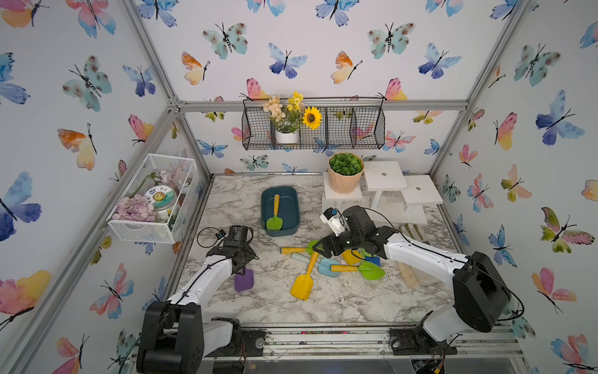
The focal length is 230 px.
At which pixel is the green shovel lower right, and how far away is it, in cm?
(370, 270), 88.9 cm
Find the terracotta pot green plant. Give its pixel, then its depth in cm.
(345, 169), 85.6 cm
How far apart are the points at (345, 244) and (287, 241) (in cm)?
33.2
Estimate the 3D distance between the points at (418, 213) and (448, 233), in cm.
14.7
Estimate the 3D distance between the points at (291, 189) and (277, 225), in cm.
17.7
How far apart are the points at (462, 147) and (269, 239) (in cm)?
92.6
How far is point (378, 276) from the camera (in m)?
0.897
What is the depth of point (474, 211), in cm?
94.8
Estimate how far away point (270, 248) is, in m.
0.975
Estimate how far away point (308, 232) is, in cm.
102.1
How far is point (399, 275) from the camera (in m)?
0.898
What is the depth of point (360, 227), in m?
0.672
